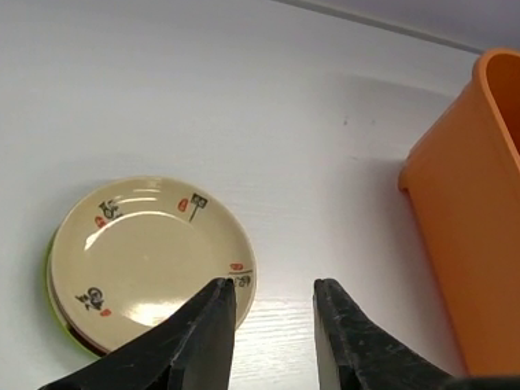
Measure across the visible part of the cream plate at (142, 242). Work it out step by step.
True size ≈ 14.8 cm
Edges: (51, 279), (246, 237)
Size in the image = sqrt((246 - 51)^2 + (279 - 237)^2) = 199 px
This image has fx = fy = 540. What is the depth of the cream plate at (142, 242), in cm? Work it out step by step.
Distance = focal length * true size / size in the image = 540 * 14.8 / 199 = 40.2 cm
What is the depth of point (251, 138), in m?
0.549
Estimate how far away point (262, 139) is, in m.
0.554
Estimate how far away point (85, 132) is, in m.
0.464
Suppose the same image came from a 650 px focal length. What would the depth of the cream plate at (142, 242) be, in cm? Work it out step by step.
Distance = focal length * true size / size in the image = 650 * 14.8 / 199 = 48.3 cm
